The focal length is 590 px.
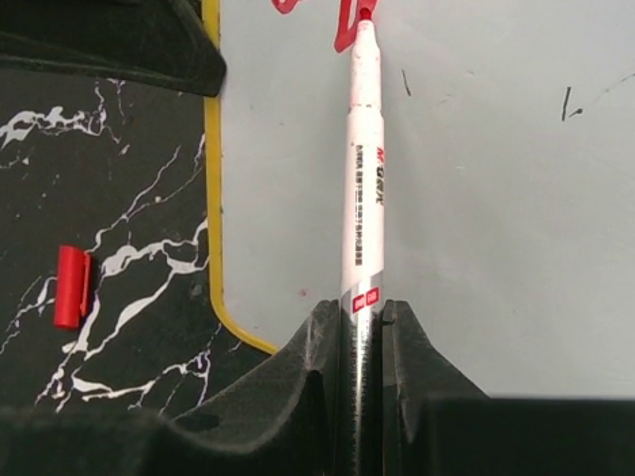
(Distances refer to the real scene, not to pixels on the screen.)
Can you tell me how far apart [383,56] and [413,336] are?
0.09 metres

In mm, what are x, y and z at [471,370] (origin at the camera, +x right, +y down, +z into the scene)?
(59, 51, 220)

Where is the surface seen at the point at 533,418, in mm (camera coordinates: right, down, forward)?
(12, 10, 32)

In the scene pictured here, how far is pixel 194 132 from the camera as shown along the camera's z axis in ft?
1.11

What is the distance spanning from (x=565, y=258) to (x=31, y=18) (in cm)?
16.3

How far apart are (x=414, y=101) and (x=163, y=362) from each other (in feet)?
0.65

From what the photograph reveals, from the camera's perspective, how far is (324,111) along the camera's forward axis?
7.31 inches

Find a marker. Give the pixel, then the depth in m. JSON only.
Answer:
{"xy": [364, 172], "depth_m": 0.141}

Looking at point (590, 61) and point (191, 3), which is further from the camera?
point (191, 3)

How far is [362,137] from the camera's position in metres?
0.14

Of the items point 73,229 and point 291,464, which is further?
point 73,229

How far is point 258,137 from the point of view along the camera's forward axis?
0.670 ft

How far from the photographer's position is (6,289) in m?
0.33

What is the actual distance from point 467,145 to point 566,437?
0.14 meters

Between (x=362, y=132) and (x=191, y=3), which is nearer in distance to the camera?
(x=362, y=132)

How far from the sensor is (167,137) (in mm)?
339

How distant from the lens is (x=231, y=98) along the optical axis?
20.0 cm

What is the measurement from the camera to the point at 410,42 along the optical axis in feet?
0.52
